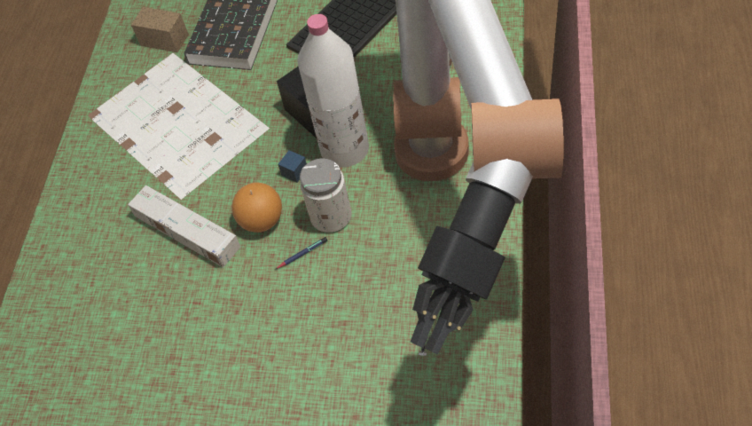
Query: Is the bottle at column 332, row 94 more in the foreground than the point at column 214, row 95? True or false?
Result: true
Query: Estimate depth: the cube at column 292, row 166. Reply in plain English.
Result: Estimated at 5.1 ft.
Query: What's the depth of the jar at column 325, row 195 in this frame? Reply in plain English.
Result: It's 4.6 ft away.
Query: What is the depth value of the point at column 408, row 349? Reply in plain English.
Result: I'd estimate 4.5 ft.
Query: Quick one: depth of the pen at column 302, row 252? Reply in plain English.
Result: I'd say 4.8 ft.
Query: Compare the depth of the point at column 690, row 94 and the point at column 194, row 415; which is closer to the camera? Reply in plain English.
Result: Looks like the point at column 194, row 415.
